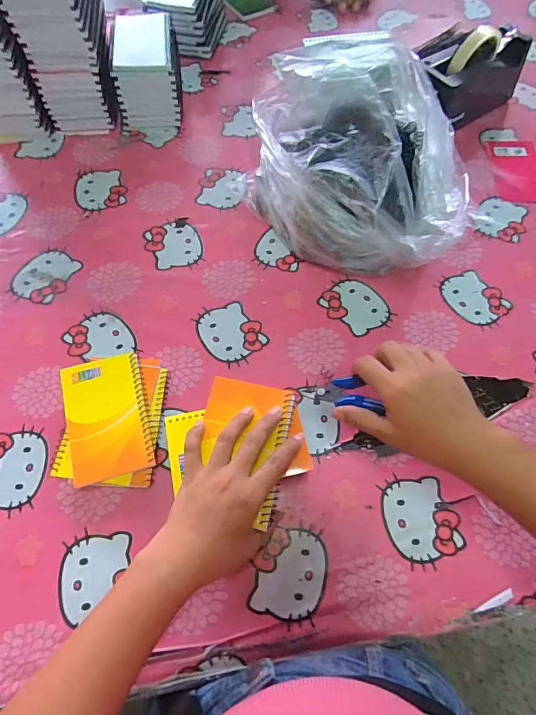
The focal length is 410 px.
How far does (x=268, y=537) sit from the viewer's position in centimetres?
41.0

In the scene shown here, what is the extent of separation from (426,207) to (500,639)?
1223mm

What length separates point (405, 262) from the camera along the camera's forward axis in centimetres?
49.5

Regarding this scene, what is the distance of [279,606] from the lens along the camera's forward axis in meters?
0.384

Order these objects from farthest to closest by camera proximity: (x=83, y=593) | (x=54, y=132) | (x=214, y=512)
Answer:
1. (x=54, y=132)
2. (x=83, y=593)
3. (x=214, y=512)

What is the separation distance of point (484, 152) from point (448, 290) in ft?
0.964

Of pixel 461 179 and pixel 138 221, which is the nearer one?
pixel 461 179

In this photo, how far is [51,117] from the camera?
0.629 meters

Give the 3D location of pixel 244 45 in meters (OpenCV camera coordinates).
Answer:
(-0.045, -0.594, 0.784)

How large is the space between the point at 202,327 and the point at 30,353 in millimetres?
206

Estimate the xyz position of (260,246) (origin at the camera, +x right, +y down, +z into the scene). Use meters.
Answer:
(-0.010, -0.153, 0.569)

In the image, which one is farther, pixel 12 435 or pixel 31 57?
pixel 31 57

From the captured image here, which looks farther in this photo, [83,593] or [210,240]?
[210,240]

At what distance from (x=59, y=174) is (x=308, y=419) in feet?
1.734

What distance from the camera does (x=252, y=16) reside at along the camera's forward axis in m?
0.812

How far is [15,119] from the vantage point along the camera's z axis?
0.617 metres

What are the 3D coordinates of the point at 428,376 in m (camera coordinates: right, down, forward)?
(0.132, 0.016, 0.339)

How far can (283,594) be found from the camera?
38.8 centimetres

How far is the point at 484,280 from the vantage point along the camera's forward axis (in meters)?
0.551

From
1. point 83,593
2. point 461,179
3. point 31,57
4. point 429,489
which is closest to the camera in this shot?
point 83,593

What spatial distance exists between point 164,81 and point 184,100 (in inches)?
3.94

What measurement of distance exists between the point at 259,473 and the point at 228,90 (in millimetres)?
672

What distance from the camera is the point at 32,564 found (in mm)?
395
